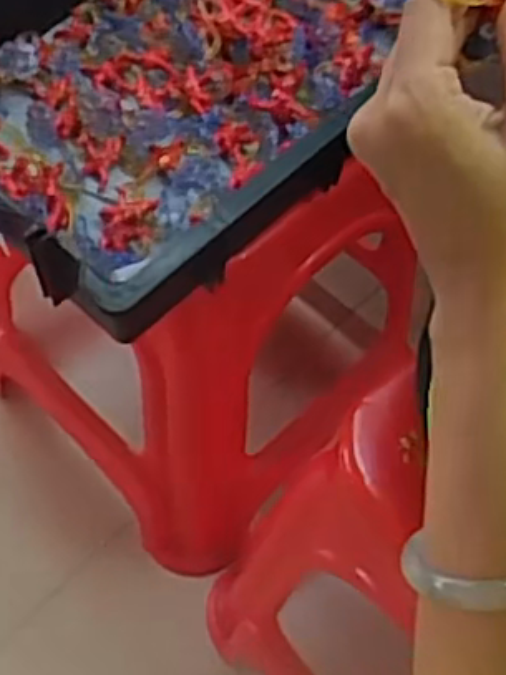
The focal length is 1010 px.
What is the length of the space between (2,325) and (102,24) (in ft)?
1.292

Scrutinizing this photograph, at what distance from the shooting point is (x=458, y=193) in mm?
345

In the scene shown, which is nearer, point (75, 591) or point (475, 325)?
point (475, 325)

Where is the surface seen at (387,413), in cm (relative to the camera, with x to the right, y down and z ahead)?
(9.3, 5.2, 71.0)

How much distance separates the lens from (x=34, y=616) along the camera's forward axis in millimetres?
1147

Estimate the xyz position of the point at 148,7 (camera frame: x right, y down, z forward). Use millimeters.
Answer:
(-91, -288, 864)

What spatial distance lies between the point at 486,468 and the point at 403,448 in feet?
1.048

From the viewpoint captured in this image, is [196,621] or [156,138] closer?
[156,138]

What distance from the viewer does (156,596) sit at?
1.186 m

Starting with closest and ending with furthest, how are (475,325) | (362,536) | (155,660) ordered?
(475,325), (362,536), (155,660)

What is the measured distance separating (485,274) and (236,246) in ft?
1.325

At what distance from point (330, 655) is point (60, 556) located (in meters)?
0.421

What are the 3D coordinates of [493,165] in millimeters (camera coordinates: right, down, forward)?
(81, -58, 342)

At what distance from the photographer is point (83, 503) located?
3.951 ft

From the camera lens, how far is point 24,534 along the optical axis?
118.4 cm

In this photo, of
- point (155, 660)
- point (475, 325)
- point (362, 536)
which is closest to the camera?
point (475, 325)

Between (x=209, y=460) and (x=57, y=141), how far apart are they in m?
0.397

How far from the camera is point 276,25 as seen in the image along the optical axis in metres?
0.826

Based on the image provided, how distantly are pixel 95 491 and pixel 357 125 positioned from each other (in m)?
0.922

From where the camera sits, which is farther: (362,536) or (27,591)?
(27,591)

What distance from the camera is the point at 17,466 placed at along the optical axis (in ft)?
3.965

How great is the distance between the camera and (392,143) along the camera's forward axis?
0.345m

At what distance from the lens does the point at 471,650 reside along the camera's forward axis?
384mm
